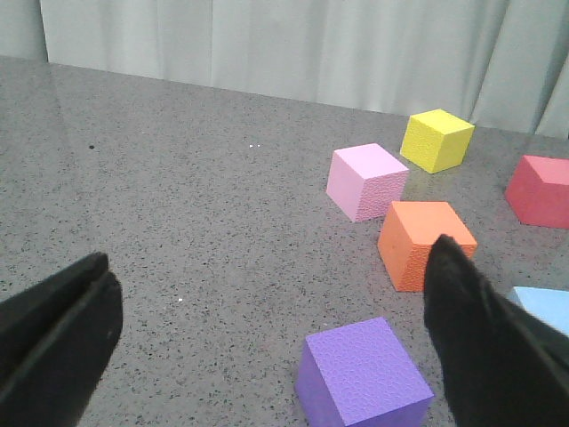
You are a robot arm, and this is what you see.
the purple cube at column 363, row 374 distance from viewpoint (inches): 10.5
depth reading for the light blue block at column 544, row 309 (inches): 12.9
depth at the spot at column 380, row 301 (inches): 15.5
the purple cube at column 363, row 374 to the light blue block at column 544, row 309 straight line (inches): 6.3
depth reading for the spot at column 125, row 100 (inches): 26.7
